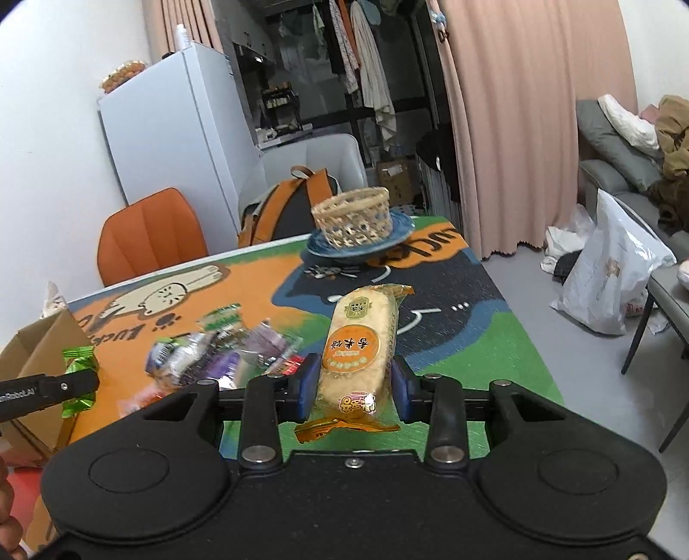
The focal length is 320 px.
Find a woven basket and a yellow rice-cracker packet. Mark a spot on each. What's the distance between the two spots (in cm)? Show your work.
Woven basket: at (355, 218), depth: about 40.5 cm
Yellow rice-cracker packet: at (352, 397), depth: about 12.0 cm
Difference in the image plane: about 12.8 cm
Depth difference = 40.5 - 12.0 = 28.5 cm
Total distance = sqrt(difference in the image plane^2 + depth difference^2) = sqrt(12.8^2 + 28.5^2) = 31.2 cm
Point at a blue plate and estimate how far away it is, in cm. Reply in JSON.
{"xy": [403, 224], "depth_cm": 45.4}
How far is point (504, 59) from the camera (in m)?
1.169
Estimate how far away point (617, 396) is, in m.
0.780
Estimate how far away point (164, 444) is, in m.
0.052
